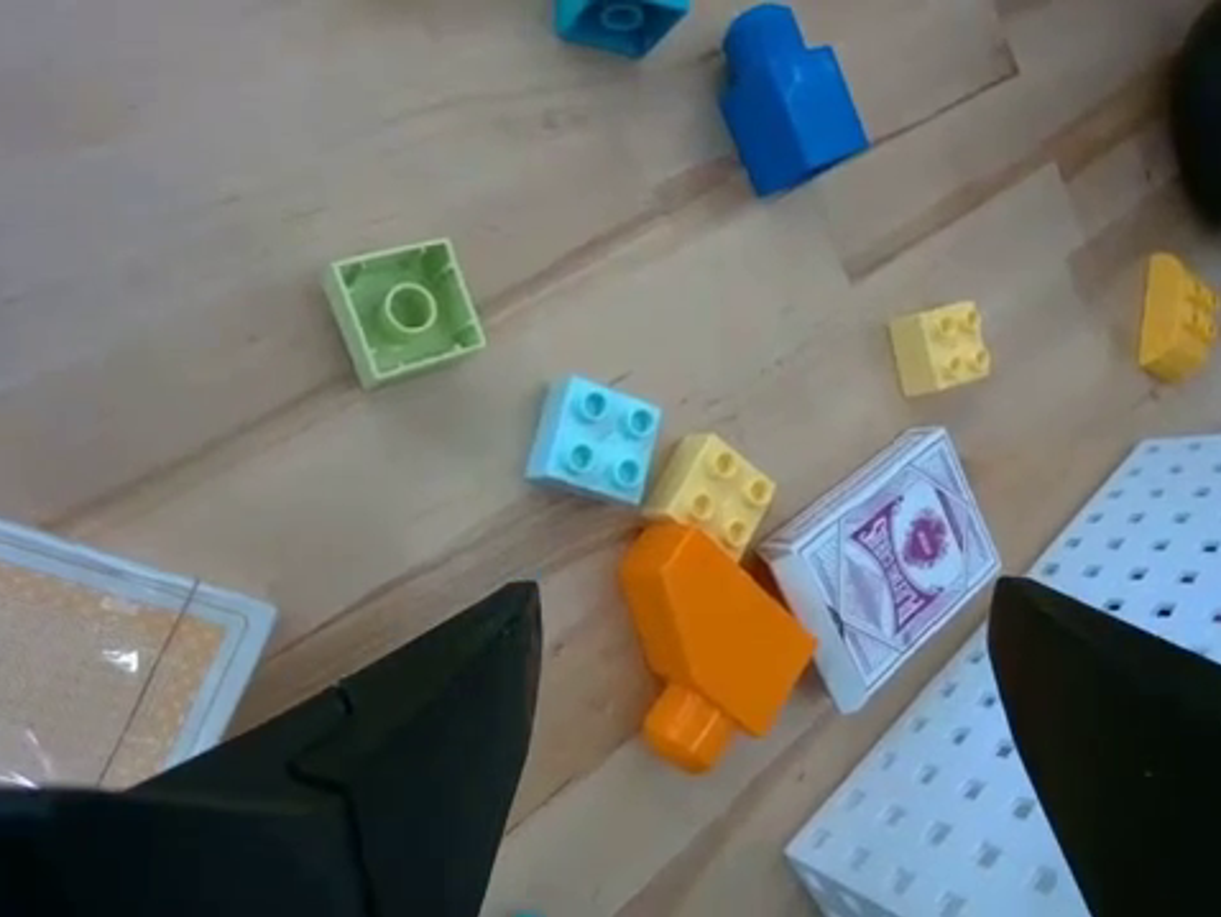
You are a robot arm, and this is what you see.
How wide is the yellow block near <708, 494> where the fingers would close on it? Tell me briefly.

The estimated width of the yellow block near <708, 494> is 0.037 m.

